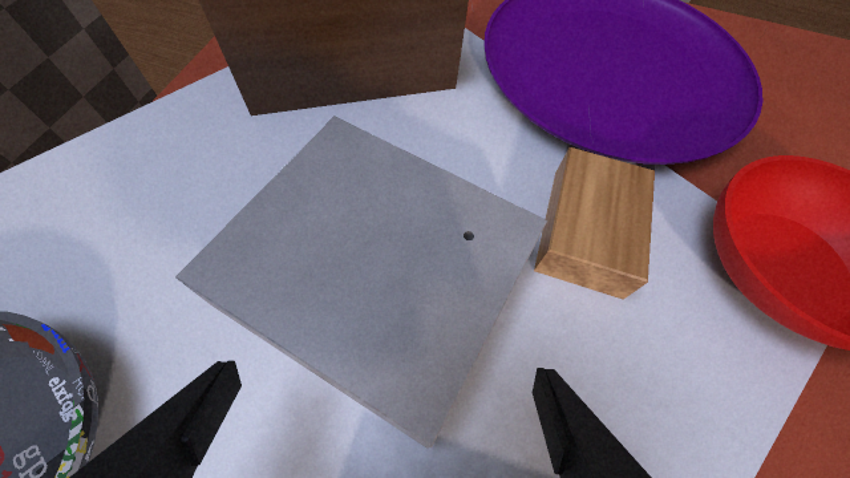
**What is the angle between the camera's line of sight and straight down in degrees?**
29

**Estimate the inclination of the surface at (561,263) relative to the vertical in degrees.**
0

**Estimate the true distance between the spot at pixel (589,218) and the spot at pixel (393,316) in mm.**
94

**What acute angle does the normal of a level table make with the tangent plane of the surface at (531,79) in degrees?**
90

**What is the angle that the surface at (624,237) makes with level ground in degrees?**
0

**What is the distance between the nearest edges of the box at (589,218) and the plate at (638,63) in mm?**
11

